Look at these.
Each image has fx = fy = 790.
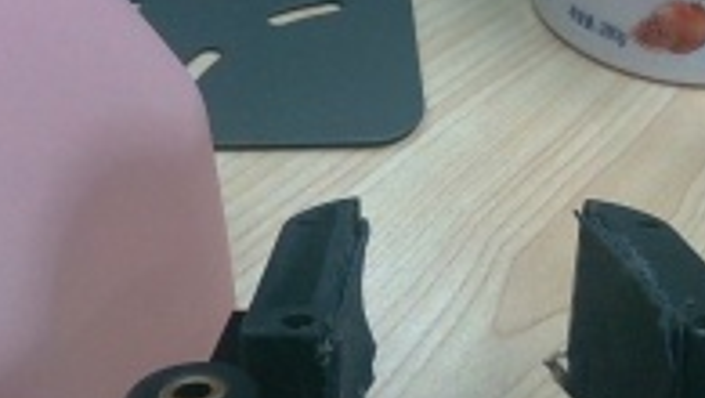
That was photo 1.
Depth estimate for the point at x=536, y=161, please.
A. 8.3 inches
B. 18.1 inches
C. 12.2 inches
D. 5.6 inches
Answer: A. 8.3 inches
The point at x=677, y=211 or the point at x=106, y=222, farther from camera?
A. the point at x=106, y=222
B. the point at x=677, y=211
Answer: B. the point at x=677, y=211
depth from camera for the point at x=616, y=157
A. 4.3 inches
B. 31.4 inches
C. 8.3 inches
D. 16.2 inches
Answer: C. 8.3 inches
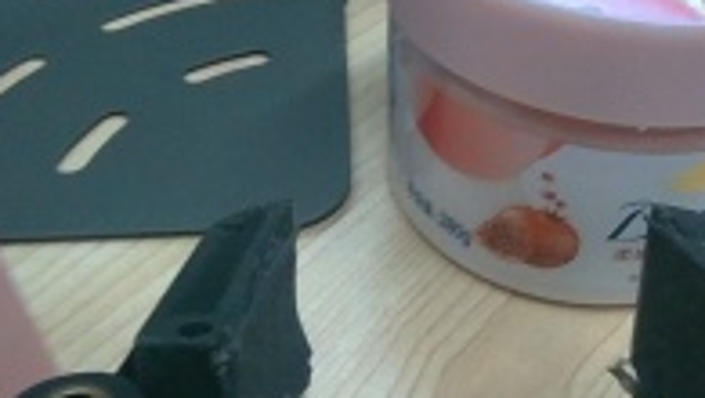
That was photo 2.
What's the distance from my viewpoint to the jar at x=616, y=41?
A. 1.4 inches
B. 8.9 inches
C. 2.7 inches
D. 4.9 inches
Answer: D. 4.9 inches
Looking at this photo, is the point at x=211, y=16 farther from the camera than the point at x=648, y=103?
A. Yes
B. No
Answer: A. Yes
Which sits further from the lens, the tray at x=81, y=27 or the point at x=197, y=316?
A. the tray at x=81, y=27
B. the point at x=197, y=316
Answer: A. the tray at x=81, y=27
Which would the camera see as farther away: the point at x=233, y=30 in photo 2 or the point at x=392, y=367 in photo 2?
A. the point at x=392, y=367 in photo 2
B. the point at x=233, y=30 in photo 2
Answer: B. the point at x=233, y=30 in photo 2
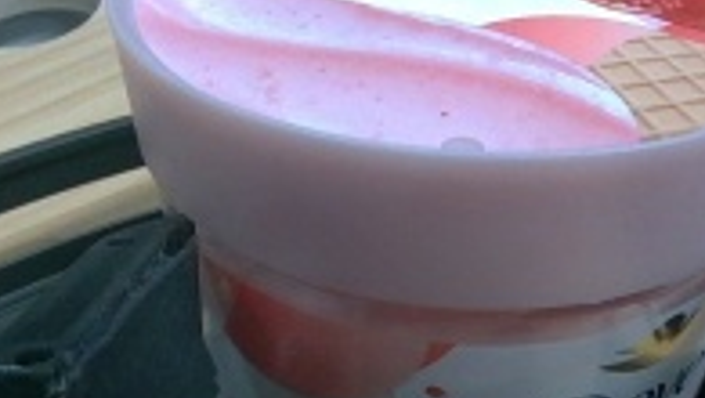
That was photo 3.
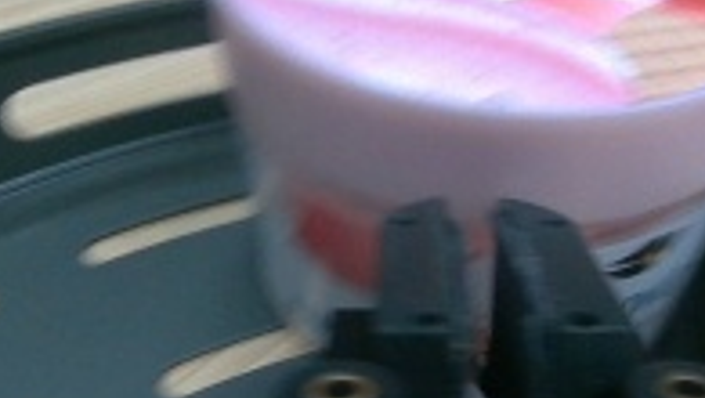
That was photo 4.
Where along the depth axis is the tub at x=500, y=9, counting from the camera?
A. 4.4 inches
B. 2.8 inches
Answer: A. 4.4 inches
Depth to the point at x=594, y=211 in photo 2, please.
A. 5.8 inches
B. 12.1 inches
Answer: A. 5.8 inches
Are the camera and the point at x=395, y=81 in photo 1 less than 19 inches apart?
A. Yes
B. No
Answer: A. Yes
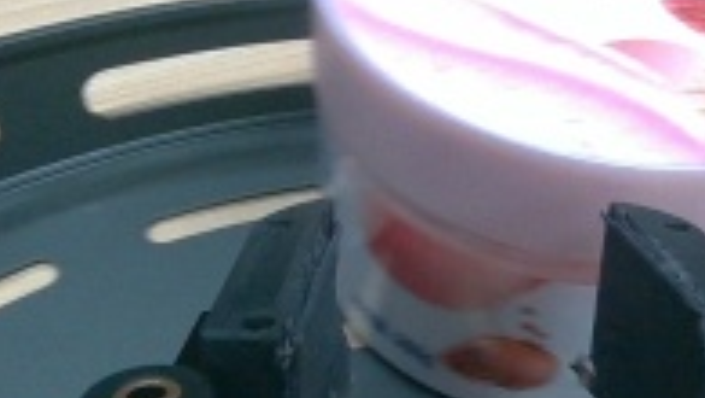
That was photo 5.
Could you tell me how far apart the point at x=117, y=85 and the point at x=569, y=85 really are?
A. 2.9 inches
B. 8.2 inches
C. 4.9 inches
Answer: C. 4.9 inches
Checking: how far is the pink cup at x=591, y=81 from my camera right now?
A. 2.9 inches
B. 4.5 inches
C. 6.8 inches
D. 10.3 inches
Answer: B. 4.5 inches
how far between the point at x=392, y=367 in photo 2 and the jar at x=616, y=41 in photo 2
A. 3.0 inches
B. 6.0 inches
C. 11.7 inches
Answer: A. 3.0 inches
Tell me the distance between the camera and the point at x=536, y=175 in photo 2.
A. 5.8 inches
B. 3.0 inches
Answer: A. 5.8 inches
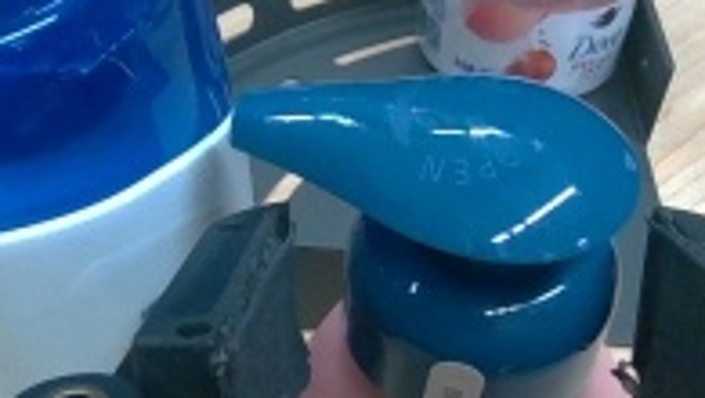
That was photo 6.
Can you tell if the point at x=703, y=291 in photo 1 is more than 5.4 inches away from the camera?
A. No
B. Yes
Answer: A. No
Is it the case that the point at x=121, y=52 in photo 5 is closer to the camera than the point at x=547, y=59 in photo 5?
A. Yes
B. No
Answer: B. No
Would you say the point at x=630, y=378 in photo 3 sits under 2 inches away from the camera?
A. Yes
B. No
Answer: B. No
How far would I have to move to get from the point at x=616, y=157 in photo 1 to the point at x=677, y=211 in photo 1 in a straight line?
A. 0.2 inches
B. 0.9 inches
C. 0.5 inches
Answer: B. 0.9 inches
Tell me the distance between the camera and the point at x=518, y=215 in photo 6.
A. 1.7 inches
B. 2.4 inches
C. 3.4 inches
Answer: C. 3.4 inches
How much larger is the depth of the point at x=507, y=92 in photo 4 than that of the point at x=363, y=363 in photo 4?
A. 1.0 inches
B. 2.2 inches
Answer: A. 1.0 inches
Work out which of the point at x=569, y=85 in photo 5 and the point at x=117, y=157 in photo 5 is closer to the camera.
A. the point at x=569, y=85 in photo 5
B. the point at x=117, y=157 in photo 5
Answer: A. the point at x=569, y=85 in photo 5
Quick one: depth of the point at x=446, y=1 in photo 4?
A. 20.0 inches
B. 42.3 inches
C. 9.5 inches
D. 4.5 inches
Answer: D. 4.5 inches
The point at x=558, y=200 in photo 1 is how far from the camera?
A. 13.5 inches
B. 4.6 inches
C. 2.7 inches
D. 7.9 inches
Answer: D. 7.9 inches
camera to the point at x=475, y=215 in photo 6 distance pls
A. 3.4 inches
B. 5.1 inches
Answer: A. 3.4 inches
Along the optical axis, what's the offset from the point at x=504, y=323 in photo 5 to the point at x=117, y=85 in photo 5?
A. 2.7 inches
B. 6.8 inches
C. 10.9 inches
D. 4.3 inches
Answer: A. 2.7 inches
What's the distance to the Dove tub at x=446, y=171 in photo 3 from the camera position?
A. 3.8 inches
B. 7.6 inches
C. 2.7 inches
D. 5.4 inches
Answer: C. 2.7 inches
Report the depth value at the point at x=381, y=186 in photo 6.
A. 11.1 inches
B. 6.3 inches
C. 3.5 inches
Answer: C. 3.5 inches
